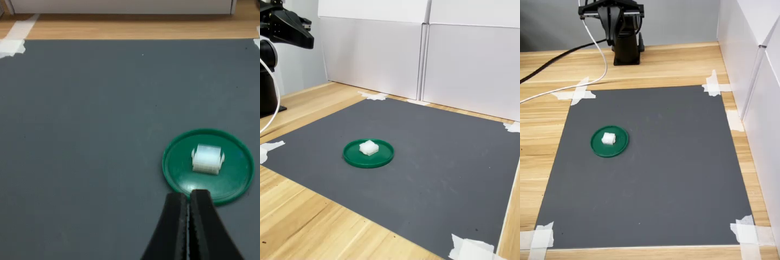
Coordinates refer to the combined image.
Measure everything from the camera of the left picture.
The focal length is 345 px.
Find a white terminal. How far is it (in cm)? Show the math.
Position in the image: (207, 159)
Edges: (191, 157), (223, 161)
Size in pixels = √((223 − 191)² + (161 − 157)²) = 32 px
Physical size ≈ 3.0 cm
Distance from the camera = focal length × physical size / size in pixels = 345 × 3.0 / 32 = 32.3 cm
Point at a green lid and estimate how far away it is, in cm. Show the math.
Position in the image: (237, 174)
Edges: (164, 151), (252, 178)
Size in pixels = √((252 − 164)² + (178 − 151)²) = 92 px
Physical size ≈ 8.6 cm
Distance from the camera = focal length × physical size / size in pixels = 345 × 8.6 / 92 = 32.2 cm
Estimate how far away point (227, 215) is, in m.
0.299
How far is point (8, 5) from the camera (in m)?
0.522
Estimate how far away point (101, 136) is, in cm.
37.3
